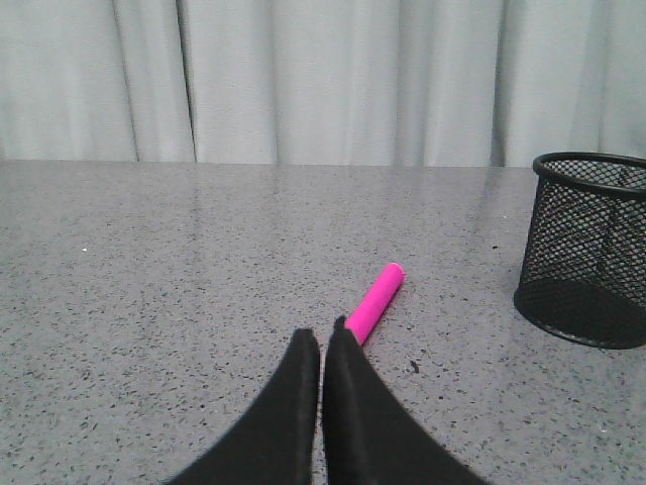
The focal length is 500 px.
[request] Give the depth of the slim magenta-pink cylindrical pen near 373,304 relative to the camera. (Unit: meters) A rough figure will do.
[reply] 0.31
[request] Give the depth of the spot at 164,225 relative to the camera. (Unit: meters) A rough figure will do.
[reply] 0.45
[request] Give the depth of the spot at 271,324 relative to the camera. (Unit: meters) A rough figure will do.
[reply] 0.30
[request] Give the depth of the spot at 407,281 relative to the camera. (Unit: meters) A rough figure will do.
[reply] 0.36
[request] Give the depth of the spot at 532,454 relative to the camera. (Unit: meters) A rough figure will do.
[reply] 0.22
